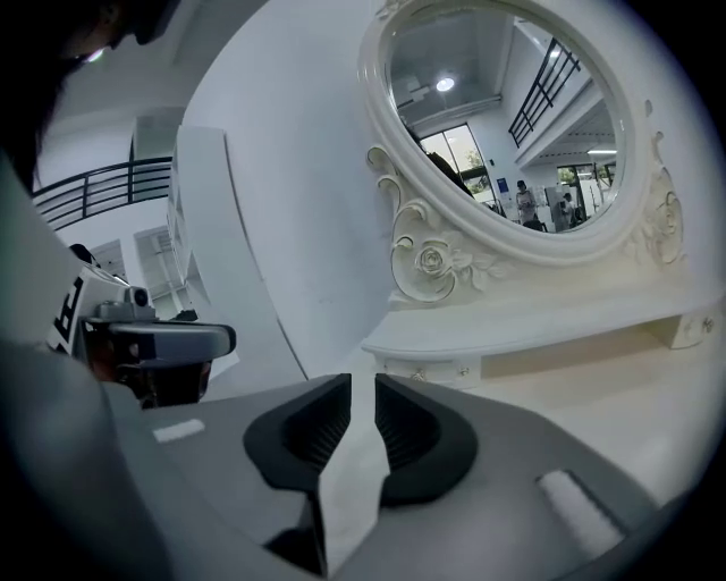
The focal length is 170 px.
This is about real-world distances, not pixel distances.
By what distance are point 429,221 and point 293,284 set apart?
531 mm

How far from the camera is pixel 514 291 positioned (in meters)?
0.235

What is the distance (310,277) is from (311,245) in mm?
109

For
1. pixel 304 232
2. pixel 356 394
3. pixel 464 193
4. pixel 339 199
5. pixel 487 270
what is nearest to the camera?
pixel 464 193

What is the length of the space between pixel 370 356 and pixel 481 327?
256 mm

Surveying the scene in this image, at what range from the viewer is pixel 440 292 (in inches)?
11.79

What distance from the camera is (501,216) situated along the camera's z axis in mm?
210

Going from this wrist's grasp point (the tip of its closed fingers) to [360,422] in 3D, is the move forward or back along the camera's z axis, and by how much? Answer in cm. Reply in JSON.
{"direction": "forward", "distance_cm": 12.4}

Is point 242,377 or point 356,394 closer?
point 356,394

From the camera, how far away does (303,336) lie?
71.9 cm

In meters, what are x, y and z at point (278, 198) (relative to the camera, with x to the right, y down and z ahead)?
(-0.297, -0.324, 0.517)

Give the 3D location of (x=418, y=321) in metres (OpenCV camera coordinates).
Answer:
(0.098, 0.056, 0.299)

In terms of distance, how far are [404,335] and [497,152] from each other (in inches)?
14.08

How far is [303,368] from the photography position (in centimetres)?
85.2

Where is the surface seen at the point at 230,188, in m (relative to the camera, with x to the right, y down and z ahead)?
(-0.638, -0.490, 0.625)

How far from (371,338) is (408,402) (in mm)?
222

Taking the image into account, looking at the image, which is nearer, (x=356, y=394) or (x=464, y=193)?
(x=464, y=193)

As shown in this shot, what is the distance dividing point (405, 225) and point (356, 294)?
24.6 centimetres

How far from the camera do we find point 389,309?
0.380 meters

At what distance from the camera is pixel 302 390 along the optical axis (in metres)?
0.075

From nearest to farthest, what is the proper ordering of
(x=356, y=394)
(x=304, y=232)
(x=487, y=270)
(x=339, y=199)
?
(x=487, y=270) < (x=356, y=394) < (x=339, y=199) < (x=304, y=232)

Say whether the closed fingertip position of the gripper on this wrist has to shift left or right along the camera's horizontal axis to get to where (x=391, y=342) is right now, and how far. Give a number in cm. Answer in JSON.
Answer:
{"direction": "right", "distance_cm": 5.2}

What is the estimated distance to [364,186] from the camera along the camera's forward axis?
0.357m

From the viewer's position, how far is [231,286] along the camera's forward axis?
2.036 ft

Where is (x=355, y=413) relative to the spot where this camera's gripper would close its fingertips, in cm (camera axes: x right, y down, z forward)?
(-0.7, 15.2, 14.4)

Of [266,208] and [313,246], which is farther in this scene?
[266,208]

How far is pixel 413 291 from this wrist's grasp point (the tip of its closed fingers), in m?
0.251
